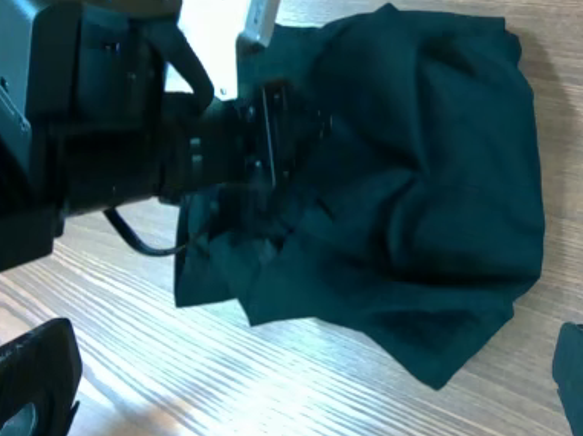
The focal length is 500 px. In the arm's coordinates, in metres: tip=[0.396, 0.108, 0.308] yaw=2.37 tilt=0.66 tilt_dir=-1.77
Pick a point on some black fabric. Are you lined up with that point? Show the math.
Black fabric: pixel (390, 250)
Spot straight below the gripper: (482, 257)
Offset right in the image ≈ -0.066 m
Offset up in the image ≈ 0.004 m
Image right, in the arm's axes = (cos(yaw), sin(yaw)) = (cos(2.37), sin(2.37)) = (-0.717, 0.697)
Image up, in the arm's axes = (-sin(yaw), cos(yaw)) = (-0.697, -0.717)
Move = offset right × image right + offset up × image up = -0.066 × (-0.717, 0.697) + 0.004 × (-0.697, -0.717) = (0.045, -0.049) m
Target = tip + move = (0.396, 0.108) + (0.045, -0.049) = (0.441, 0.059) m
Length of the move = √(0.045² + (-0.049)²) = 0.067 m
Lined up (within 0.02 m)? 0.067 ≥ 0.02, so no
